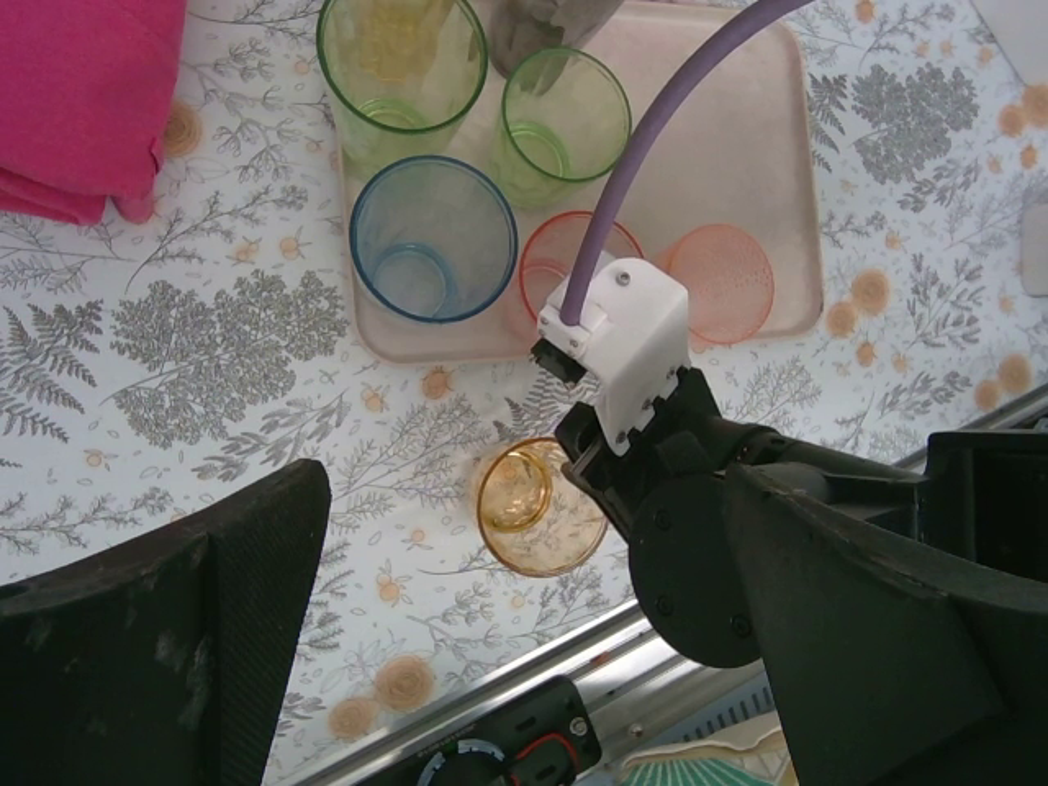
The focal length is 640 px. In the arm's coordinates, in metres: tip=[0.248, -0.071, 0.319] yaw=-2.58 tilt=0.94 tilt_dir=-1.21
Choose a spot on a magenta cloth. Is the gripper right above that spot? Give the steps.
Magenta cloth: pixel (89, 69)
Going straight down, the gripper lands at: (413, 442)
Offset right in the image ≈ -0.181 m
Offset up in the image ≈ 0.202 m
Image right, in the arm's axes = (cos(yaw), sin(yaw)) = (cos(-2.58), sin(-2.58)) = (-0.846, -0.533)
Image up, in the arm's axes = (-sin(yaw), cos(yaw)) = (0.533, -0.846)
Move = offset right · image right + offset up · image up = -0.181 · (-0.846, -0.533) + 0.202 · (0.533, -0.846) = (0.261, -0.074) m
New position = tip + move = (0.248, -0.071) + (0.261, -0.074) = (0.509, -0.145) m
Length of the move = √(0.261² + (-0.074)²) = 0.271 m
Lined up (within 0.02 m)? 0.271 ≥ 0.02, so no
